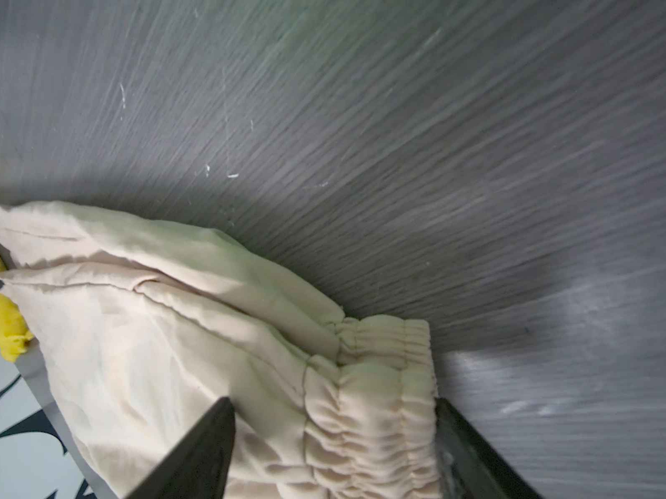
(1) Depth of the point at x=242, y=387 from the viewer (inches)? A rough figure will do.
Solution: 4 in
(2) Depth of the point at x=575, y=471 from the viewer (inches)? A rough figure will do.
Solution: 4 in
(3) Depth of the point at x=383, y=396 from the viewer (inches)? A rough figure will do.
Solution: 4 in
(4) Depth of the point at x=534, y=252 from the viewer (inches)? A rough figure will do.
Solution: 3 in
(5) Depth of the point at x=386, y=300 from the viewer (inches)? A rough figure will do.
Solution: 5 in
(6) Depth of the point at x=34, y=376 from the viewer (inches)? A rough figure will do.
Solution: 21 in
